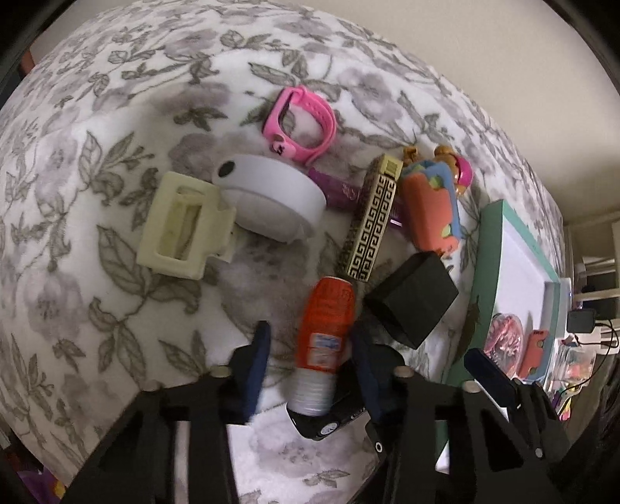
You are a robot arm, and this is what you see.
Query: Which way would a fan aimed from the black block at pixel x=412, y=300 at the white tape roll push the air, right or left as seen by the camera?
Result: left
Query: Suppose the black block at pixel x=412, y=300 stays put and the white tape roll gets nudged toward it. Seen from the camera, does the white tape roll slide left or right?
Result: right
Query: If you crop this photo from the bottom edge upward, is the white tape roll the last of the two to be cut away, compared with the black block at pixel x=412, y=300?
Result: yes
